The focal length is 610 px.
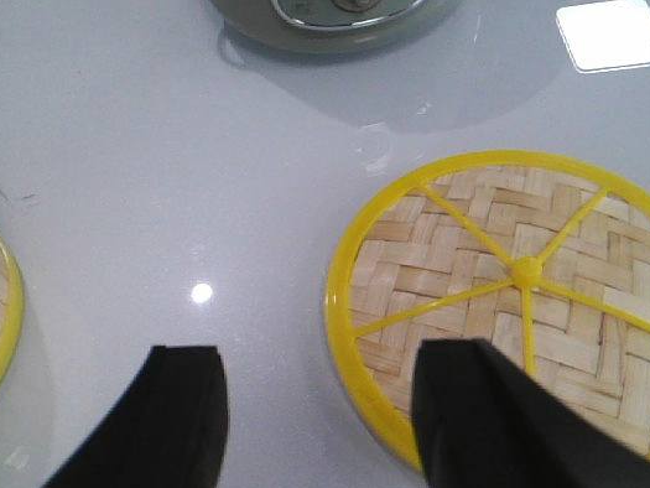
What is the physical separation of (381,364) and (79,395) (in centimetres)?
18.4

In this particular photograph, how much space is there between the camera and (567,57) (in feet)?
1.584

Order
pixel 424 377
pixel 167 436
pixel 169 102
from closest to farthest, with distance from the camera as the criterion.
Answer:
pixel 167 436 → pixel 424 377 → pixel 169 102

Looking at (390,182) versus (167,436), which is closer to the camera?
(167,436)

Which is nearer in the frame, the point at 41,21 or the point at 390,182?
the point at 390,182

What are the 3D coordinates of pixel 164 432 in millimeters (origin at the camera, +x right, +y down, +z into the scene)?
(-21, 25, 80)

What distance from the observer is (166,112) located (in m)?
0.497

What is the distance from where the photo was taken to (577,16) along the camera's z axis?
507 millimetres

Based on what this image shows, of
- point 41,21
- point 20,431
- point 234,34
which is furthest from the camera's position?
point 41,21

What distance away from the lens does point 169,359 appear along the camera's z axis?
0.097 meters

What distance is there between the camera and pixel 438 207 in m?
0.386

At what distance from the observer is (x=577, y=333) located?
1.064 ft

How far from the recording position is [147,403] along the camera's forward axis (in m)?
0.086

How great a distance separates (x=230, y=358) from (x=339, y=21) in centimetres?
25.2

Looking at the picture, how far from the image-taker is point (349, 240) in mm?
388

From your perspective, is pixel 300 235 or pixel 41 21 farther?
pixel 41 21

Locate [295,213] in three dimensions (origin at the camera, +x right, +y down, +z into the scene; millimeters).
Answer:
(-21, -21, 429)

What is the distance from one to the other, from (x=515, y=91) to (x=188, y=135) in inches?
10.08

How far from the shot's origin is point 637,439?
30.7 cm

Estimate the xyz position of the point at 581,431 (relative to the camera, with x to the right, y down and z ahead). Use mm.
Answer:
(32, 23, 79)

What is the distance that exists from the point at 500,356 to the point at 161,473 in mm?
57

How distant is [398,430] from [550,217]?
15.4 cm

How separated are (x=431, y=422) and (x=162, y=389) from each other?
4.1cm
